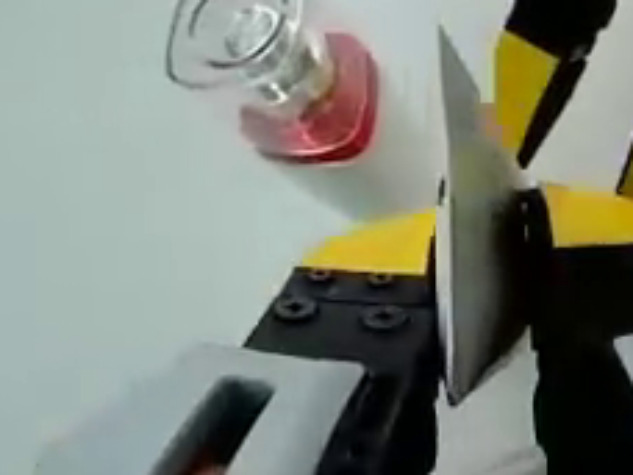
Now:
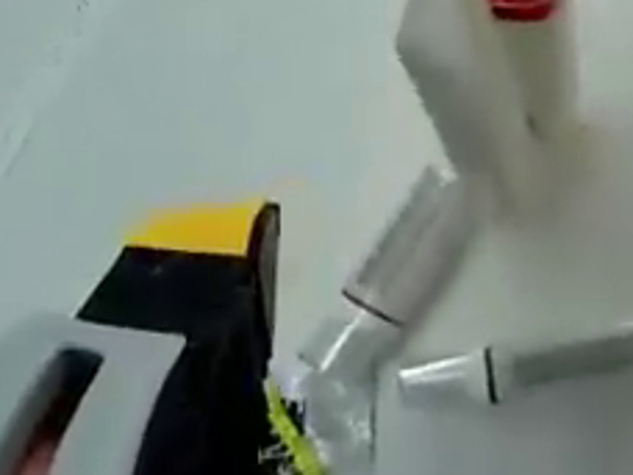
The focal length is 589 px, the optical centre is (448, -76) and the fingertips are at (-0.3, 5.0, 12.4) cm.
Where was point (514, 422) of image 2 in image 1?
out of view
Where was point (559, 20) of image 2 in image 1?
[373, 149]
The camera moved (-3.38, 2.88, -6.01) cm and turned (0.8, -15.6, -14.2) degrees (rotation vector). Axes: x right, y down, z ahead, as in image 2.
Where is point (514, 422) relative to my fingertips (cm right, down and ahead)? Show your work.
In image 1: out of view, so can't triangulate
Depth by eye ≈ 19.2 cm
Right of the camera ≈ 3.0 cm
Down from the camera ≈ 22.3 cm
Offset = (right, down, depth) - fingertips = (3.0, 22.3, 19.2) - (-0.3, 5.0, 12.4) = (3.3, 17.3, 6.8) cm
Between the fingers? no
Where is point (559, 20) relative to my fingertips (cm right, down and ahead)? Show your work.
In image 1: (373, 149)
Lens distortion: large, but it mostly cancels out here
Corrected for the turn = (373, 149) rotated by (-0.8, 15.6, 14.2) degrees = (479, 151)
Parallax in y = 151 - 20 = 131 px
Pixels from centre = 151 - (-76) = 227 px
Depth = (focal length · move down - pixels from centre · move ahead) / parallax = (589 · 2.88 - 227 · (-6.01)) / 131 = (1696.32 - (-1364.27)) / 131 = 3060.59 / 131 = 23.4 cm
Right of the camera = (x - centre x) · depth / focal length = (559 - 448) · 23.4 / 589 = 4.4 cm
Down from the camera = (y - centre y) · depth / focal length = (20 - (-76)) · 23.4 / 589 = 3.8 cm
Offset = (right, down, depth) - fingertips = (4.4, 3.8, 23.4) - (-0.3, 5.0, 12.4) = (4.7, -1.2, 11.0) cm
Between the fingers? no
